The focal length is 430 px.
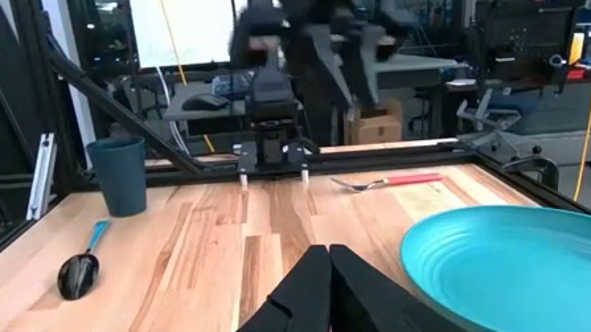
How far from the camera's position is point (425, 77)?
1176 millimetres

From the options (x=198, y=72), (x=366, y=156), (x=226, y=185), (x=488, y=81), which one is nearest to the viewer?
(x=226, y=185)

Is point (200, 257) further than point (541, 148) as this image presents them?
No

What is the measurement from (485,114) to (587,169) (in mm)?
856

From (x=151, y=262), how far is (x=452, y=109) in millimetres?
3403

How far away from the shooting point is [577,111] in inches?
144.47

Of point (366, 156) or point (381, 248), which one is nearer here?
point (381, 248)

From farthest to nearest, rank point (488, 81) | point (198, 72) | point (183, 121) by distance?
1. point (198, 72)
2. point (488, 81)
3. point (183, 121)

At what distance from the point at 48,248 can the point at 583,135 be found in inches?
166.35

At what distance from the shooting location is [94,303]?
0.42 meters

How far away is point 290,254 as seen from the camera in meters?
0.50

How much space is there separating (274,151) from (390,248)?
324 millimetres

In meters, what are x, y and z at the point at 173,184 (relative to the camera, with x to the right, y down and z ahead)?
(-0.217, 0.033, 0.762)

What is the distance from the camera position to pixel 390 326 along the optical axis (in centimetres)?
6.4

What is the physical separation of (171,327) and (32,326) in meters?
0.14

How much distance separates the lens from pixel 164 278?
46.3 centimetres

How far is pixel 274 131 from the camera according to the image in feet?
2.47

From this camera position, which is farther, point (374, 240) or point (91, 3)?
point (91, 3)

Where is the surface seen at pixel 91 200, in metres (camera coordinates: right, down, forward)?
(-0.342, 0.058, 0.712)

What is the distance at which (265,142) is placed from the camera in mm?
758

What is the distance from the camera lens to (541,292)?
40.2 cm

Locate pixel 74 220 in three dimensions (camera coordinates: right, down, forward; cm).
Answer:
(-32.9, 8.1, 62.9)

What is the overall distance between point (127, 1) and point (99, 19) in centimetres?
36.1
